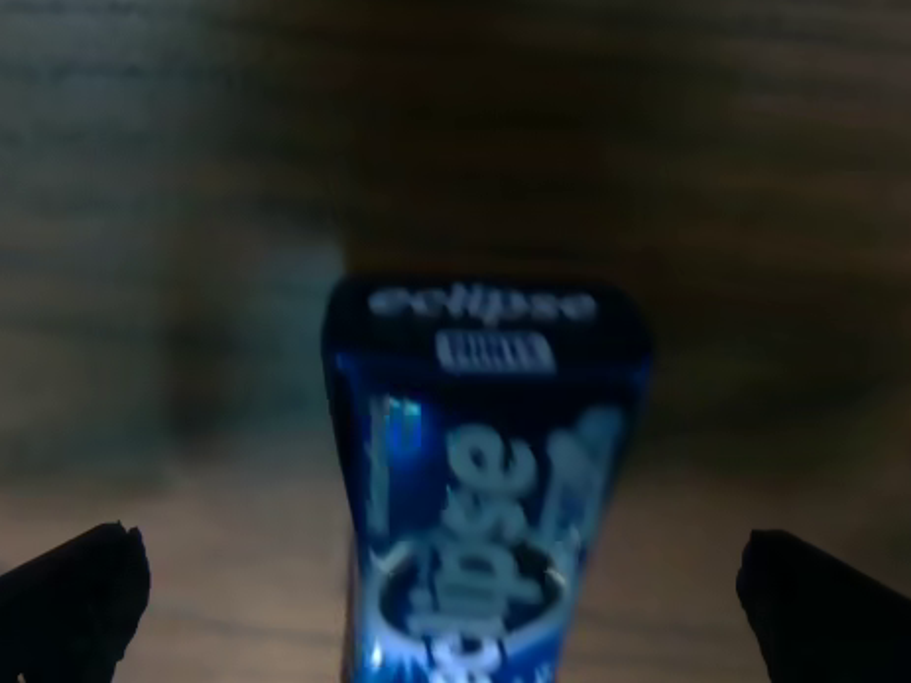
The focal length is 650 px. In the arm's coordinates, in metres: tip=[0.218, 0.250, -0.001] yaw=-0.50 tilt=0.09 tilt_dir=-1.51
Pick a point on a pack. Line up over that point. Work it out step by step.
Pack: pixel (483, 495)
Spot straight below the gripper: (451, 532)
Offset right in the picture ≈ 0.003 m
Offset up in the picture ≈ 0.019 m
Picture right, in the arm's axes = (cos(yaw), sin(yaw)) = (cos(-0.50), sin(-0.50)) = (0.878, -0.479)
Picture up, in the arm's axes = (-sin(yaw), cos(yaw)) = (0.479, 0.878)
Move = offset right × picture right + offset up × picture up = 0.003 × (0.878, -0.479) + 0.019 × (0.479, 0.878) = (0.012, 0.015) m
Target = tip + move = (0.218, 0.250) + (0.012, 0.015) = (0.230, 0.265) m
Distance to move = √(0.012² + 0.015²) = 0.019 m
Lined up to begin with (within 0.02 m)? 0.019 < 0.02, so yes
